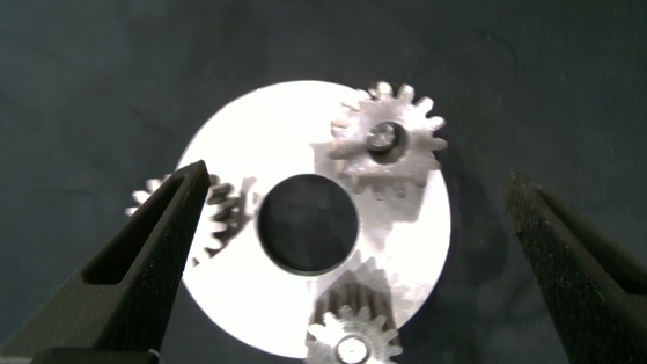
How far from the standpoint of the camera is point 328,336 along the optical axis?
15.7 centimetres

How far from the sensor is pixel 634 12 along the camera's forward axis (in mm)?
179

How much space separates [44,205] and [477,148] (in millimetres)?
228

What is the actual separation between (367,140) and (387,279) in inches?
2.94

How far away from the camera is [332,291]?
18.0cm

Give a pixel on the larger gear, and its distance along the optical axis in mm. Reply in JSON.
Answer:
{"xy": [391, 131], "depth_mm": 149}

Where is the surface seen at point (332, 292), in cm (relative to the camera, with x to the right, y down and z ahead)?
(0.5, 5.3, 17.9)

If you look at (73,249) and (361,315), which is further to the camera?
(73,249)

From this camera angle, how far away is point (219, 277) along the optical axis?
0.604 ft

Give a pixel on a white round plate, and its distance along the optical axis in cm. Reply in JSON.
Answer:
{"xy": [243, 311], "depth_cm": 18.6}

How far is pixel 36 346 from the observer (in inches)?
2.44

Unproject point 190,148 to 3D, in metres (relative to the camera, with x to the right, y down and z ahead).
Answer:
(-0.064, -0.016, 0.180)

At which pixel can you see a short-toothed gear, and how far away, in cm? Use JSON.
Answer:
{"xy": [352, 350], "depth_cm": 15.7}

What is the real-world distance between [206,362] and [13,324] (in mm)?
111

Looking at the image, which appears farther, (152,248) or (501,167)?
(501,167)

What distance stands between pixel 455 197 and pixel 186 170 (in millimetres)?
130

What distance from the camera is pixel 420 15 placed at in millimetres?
183

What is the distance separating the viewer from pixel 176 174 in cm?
11.4

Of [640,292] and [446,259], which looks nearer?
[640,292]

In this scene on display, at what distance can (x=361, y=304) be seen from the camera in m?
0.168
